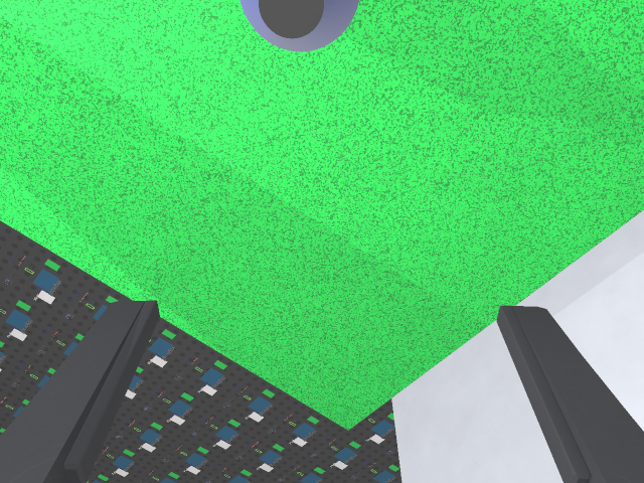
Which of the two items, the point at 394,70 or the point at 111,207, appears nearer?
the point at 394,70

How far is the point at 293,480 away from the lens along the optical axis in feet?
7.19

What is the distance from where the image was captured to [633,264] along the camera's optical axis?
65.1cm

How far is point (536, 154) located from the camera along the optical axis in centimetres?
51.2

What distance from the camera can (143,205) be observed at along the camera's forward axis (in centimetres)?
54.8

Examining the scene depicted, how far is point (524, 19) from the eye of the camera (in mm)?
449

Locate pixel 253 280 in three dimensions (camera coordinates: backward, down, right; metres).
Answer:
(-0.594, 0.043, -0.077)

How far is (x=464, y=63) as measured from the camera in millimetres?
469

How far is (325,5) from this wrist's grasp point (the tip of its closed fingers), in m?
0.21

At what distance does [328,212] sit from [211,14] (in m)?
0.21

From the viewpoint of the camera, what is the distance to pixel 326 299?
60.6cm

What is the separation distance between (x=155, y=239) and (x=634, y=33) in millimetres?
492

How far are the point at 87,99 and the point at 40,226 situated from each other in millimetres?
159

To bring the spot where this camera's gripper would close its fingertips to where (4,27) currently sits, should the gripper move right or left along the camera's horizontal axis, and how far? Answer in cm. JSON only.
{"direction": "left", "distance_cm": 27.6}

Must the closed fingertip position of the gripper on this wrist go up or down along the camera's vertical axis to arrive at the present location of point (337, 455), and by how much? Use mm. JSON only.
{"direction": "down", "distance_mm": 833}

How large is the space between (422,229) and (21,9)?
1.373ft

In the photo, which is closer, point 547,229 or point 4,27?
point 4,27

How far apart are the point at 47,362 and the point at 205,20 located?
1.77 meters

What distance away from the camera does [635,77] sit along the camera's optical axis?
1.551 ft

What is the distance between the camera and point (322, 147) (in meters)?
0.51

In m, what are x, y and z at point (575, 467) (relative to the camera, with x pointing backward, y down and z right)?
(-0.074, 0.031, 0.035)

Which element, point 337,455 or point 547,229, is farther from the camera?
point 337,455

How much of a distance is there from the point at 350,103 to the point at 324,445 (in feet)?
6.02

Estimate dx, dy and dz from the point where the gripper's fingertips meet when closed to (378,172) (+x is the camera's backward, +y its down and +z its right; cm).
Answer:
(-41.7, -8.2, 5.5)

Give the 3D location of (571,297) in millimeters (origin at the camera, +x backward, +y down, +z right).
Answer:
(-699, 73, 327)

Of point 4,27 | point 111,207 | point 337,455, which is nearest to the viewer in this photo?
point 4,27

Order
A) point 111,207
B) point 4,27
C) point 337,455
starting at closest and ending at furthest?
1. point 4,27
2. point 111,207
3. point 337,455
